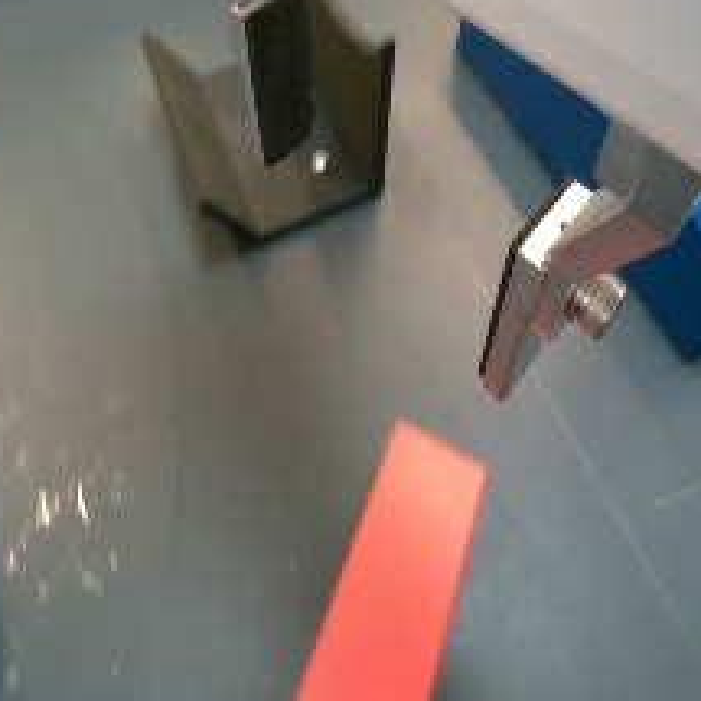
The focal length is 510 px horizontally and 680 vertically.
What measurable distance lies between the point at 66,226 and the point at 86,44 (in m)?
0.14

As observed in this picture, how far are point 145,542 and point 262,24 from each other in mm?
159

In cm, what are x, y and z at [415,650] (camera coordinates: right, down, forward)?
(2.2, 7.6, 17.3)

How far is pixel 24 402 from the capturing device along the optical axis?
0.24 metres

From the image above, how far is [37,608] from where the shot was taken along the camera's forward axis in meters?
0.20

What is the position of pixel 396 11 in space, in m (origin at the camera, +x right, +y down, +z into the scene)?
(0.036, -0.198, 0.388)

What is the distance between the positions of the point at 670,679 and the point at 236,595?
170 mm

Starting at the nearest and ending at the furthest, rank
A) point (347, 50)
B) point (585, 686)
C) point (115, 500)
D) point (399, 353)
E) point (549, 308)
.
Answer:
point (549, 308)
point (585, 686)
point (115, 500)
point (399, 353)
point (347, 50)

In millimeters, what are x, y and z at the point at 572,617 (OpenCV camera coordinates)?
(89, 81, 203)

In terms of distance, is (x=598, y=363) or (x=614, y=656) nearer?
(x=614, y=656)

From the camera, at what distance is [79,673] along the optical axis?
0.626 feet

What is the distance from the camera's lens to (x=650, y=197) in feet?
0.29

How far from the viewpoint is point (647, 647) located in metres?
0.20

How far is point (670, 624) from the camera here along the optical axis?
0.20 meters

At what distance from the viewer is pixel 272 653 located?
0.20 metres

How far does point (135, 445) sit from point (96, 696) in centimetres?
7.6

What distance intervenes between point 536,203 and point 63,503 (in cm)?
27.4

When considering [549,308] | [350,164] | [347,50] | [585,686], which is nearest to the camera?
[549,308]

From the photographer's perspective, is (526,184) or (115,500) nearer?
(115,500)

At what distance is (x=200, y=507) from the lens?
0.22 meters

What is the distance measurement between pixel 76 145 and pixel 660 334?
0.35 metres

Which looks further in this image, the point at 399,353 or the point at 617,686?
the point at 399,353

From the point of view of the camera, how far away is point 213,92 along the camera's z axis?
0.33 metres
